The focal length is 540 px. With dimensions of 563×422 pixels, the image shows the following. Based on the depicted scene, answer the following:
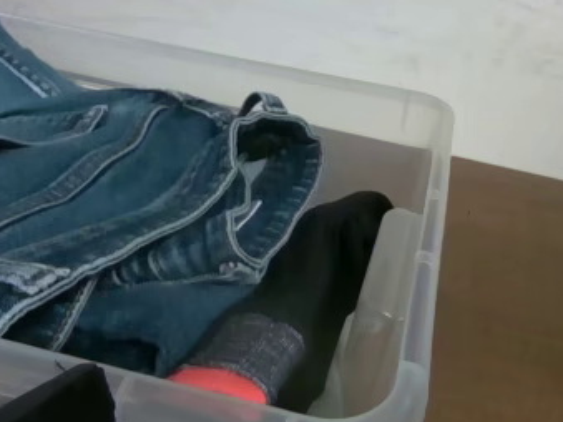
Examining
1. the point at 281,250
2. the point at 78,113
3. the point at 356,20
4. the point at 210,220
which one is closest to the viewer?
the point at 210,220

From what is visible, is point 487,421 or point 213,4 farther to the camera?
point 213,4

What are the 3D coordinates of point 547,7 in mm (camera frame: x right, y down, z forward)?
(265, -204, 497)

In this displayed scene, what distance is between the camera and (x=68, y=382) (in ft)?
0.297

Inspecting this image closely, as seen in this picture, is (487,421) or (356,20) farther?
(356,20)

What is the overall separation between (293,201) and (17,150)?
14.4 cm

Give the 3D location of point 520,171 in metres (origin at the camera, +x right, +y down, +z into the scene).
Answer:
(0.273, -0.044, 0.581)

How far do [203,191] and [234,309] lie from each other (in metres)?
0.065

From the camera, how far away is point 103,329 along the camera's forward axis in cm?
21.1

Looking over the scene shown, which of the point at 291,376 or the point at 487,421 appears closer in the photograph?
the point at 291,376

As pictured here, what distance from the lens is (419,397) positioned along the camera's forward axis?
14.2cm

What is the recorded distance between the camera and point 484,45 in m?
0.538

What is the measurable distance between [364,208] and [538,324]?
16.3 cm

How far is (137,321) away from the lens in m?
0.215

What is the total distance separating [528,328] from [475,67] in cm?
30.8

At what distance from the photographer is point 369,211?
315mm

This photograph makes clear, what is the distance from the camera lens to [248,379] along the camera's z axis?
0.651 feet

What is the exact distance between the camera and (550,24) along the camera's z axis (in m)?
0.502

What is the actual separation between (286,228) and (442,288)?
0.549ft

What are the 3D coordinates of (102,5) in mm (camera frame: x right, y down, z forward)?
(-209, -244, 671)

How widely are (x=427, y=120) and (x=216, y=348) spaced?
0.212m

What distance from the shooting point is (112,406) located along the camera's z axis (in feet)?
0.337

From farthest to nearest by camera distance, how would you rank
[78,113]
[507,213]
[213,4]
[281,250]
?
[213,4] → [507,213] → [78,113] → [281,250]
